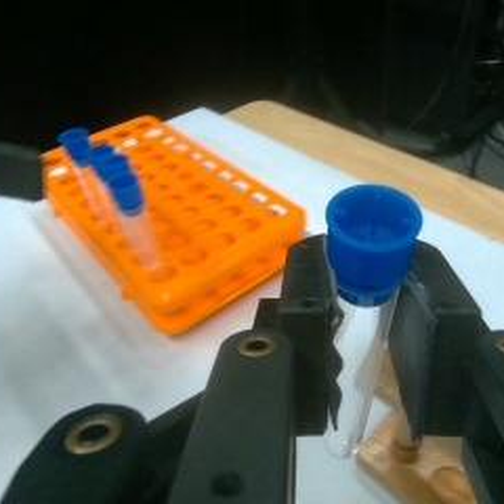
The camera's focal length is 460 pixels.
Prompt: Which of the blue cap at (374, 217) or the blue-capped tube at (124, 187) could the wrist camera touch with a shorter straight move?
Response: The blue cap

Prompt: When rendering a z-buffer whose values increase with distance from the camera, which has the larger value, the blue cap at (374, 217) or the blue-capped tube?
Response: The blue-capped tube

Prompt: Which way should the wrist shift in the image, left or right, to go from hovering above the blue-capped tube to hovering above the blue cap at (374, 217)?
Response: Right

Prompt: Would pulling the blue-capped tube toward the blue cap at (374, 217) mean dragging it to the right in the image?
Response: Yes

